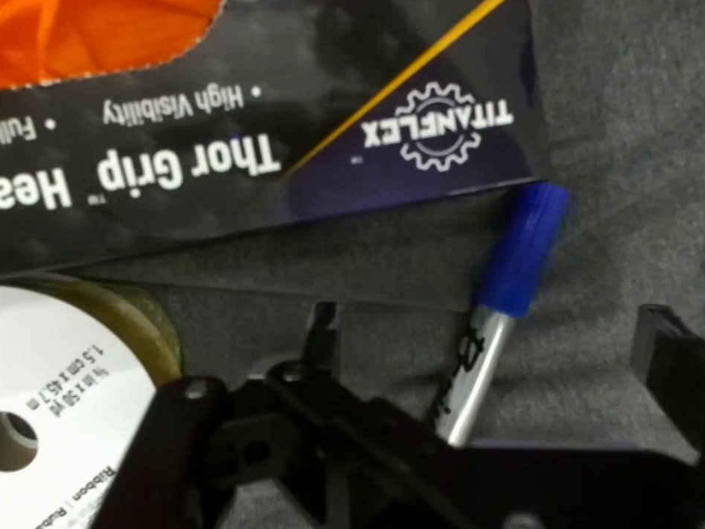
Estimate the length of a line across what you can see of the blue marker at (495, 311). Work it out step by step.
Actual size ≈ 1.6 cm
Opposite edges: (472, 302), (516, 320)
Size in pixels = sqrt((516 - 472)^2 + (320 - 302)^2) = 48 px
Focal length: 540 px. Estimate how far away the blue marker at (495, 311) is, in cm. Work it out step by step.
Distance = focal length * actual size / size in pixels = 540 * 1.6 / 48 = 18.0 cm
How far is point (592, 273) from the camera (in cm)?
20.0
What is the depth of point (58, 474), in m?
0.174
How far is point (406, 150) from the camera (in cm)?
13.3
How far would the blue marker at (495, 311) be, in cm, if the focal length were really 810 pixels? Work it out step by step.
Distance = focal length * actual size / size in pixels = 810 * 1.6 / 48 = 27.0 cm
